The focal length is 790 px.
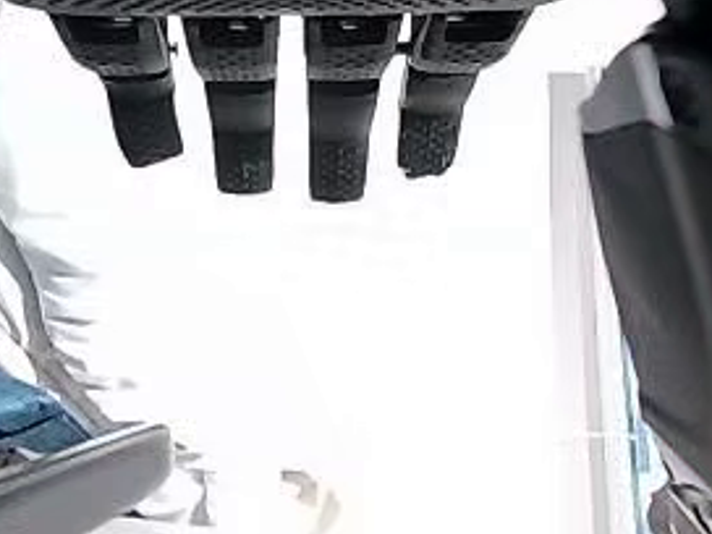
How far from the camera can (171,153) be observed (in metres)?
0.166

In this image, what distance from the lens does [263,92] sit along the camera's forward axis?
0.154 meters

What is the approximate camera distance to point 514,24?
125 mm

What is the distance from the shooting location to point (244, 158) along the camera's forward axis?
0.172 m

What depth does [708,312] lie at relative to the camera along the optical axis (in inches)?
3.14

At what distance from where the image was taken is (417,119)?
0.598ft

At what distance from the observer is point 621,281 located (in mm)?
94

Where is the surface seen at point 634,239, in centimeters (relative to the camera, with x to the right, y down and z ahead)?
(3.0, -0.3, 8.6)

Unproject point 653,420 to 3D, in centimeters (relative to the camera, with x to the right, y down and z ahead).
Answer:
(3.7, 1.9, 10.1)

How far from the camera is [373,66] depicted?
14.3cm

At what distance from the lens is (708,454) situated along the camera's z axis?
9.1 cm
